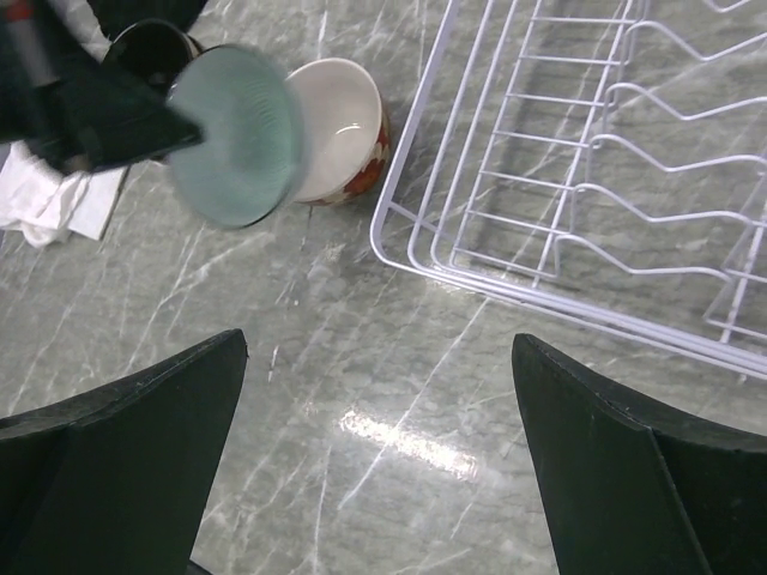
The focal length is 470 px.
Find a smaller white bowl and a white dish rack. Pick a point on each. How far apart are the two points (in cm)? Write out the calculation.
Smaller white bowl: pixel (337, 92), depth ≈ 38.9 cm
White dish rack: pixel (587, 203), depth ≈ 32.9 cm
Offset in the image plane ≈ 20.9 cm
Depth offset = 38.9 − 32.9 = 6.0 cm
Total distance = √(offset in the image plane² + depth offset²) = √(20.9² + 6.0²) = 21.7 cm
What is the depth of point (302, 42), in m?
0.462
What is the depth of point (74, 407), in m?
0.087
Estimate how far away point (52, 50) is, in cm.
24.1
